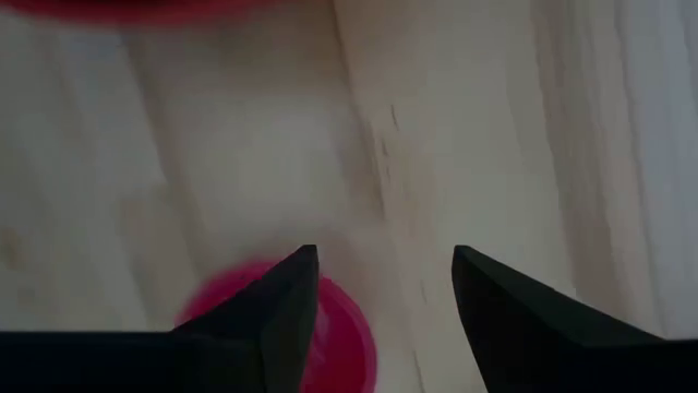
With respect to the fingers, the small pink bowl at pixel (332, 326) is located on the left.
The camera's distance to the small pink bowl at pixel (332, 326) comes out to twenty-four centimetres.
